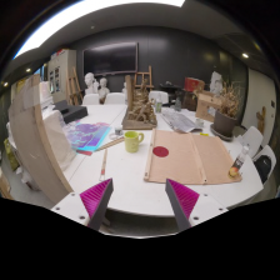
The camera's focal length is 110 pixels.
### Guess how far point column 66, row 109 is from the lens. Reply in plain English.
I'd estimate 3.0 feet.

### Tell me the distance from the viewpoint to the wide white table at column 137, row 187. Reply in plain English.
The wide white table at column 137, row 187 sits about 1.3 feet away.

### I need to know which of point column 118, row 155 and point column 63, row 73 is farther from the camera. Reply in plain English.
Point column 63, row 73, I'd say.

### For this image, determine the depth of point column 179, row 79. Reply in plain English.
7.5 feet or so.

